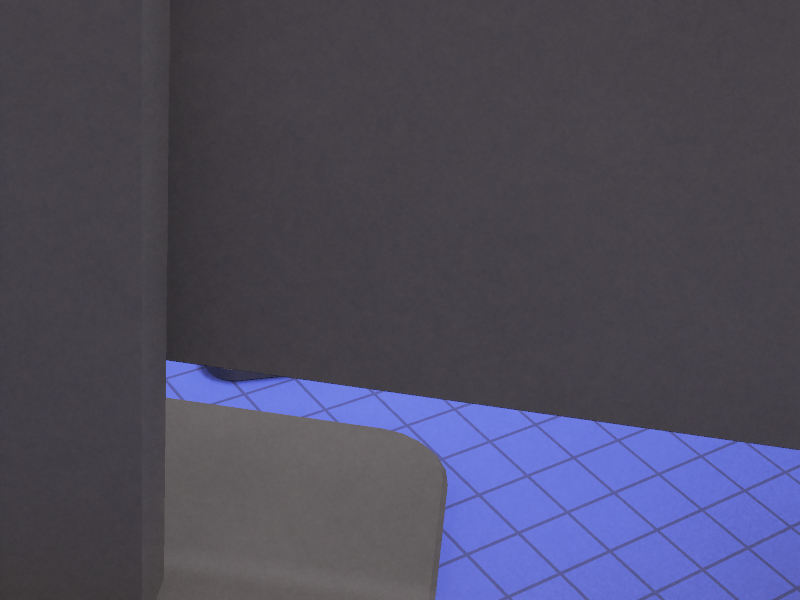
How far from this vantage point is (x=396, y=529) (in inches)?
17.23

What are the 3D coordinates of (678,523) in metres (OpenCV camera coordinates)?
(0.097, 0.078, 0.470)

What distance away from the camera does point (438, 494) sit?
45.4cm

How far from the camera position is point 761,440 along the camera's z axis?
1.187 feet

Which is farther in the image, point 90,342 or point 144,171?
point 90,342

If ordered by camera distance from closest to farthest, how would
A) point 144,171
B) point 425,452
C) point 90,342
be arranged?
point 144,171, point 90,342, point 425,452

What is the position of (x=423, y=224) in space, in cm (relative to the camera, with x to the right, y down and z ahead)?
(0.6, -1.9, 33.8)

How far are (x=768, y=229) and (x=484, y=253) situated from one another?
70 millimetres

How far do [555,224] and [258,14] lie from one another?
8.8 cm

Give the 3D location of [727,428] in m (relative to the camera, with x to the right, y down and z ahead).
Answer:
(0.088, 0.034, 0.361)

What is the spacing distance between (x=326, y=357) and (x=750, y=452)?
0.706ft

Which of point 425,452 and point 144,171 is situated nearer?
point 144,171

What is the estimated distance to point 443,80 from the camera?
317 millimetres

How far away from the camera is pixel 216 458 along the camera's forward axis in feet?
1.505

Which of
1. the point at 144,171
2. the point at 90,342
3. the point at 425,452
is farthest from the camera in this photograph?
the point at 425,452

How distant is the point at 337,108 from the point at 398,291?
53 millimetres

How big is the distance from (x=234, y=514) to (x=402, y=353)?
0.109 m

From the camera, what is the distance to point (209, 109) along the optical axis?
1.073 feet

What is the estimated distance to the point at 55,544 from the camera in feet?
1.219

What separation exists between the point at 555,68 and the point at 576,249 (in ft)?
0.159

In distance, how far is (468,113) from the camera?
0.321m

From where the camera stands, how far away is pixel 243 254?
0.348 meters
